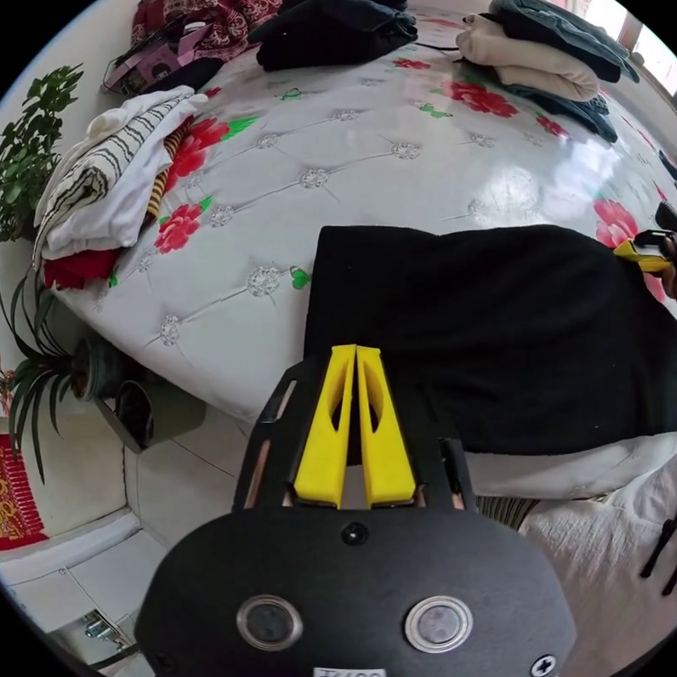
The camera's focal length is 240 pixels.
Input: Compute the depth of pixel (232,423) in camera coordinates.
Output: 101.2 cm
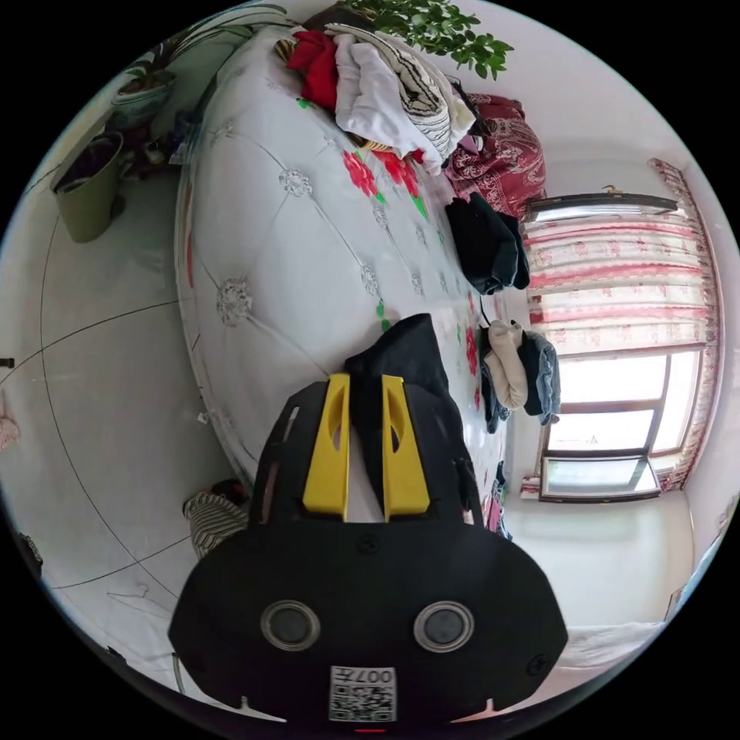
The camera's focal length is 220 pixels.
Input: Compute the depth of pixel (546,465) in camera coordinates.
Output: 164.9 cm
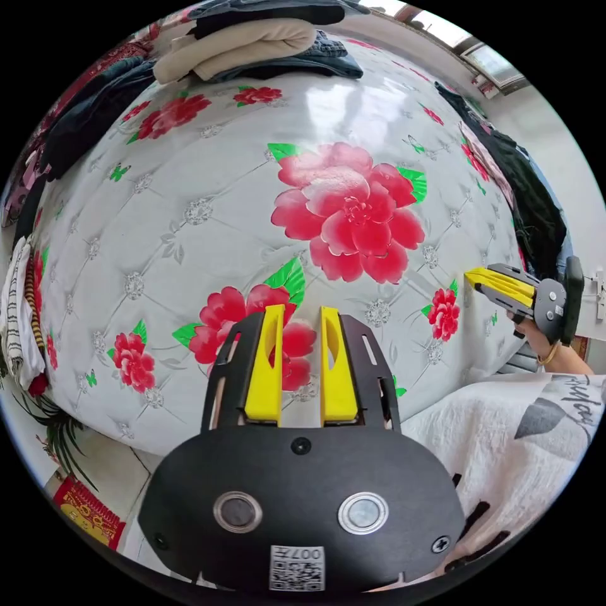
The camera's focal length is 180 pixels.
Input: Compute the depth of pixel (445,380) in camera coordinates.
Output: 20.5 cm
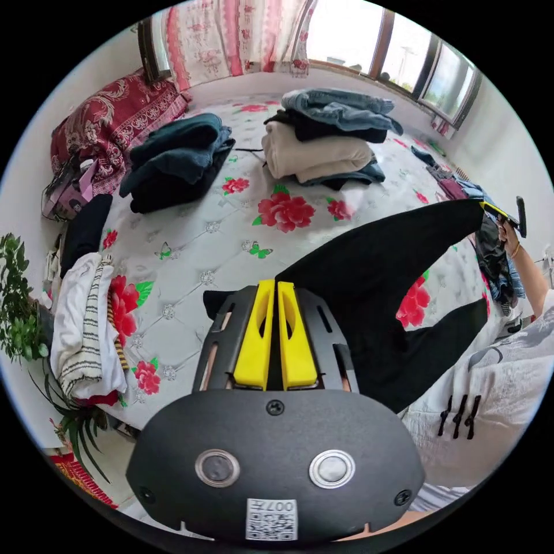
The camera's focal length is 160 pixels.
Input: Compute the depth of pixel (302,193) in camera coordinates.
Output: 40.0 cm
